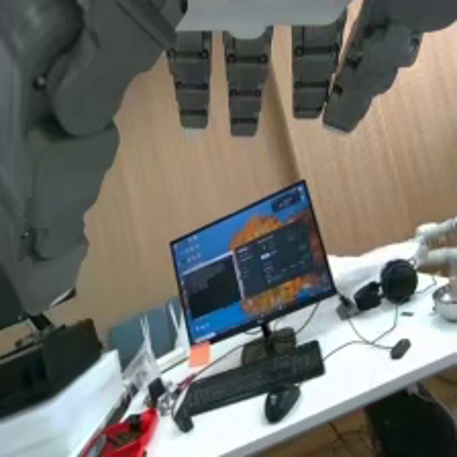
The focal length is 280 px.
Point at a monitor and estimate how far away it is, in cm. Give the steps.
Pixel: (262, 262)
Edge pixels: (180, 295), (319, 237)
Apparent span = √((319 - 180)² + (295 - 237)²) = 151 px
Actual span ≈ 54.0 cm
Distance = focal length · actual span / apparent span = 280 · 54.0 / 151 = 100.1 cm
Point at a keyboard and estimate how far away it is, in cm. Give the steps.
Pixel: (305, 362)
Edge pixels: (185, 402), (320, 357)
Apparent span = √((320 - 185)² + (402 - 357)²) = 142 px
Actual span ≈ 42.5 cm
Distance = focal length · actual span / apparent span = 280 · 42.5 / 142 = 83.8 cm
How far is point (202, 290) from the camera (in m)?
1.054
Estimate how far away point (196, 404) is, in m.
0.828
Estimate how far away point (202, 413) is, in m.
0.802
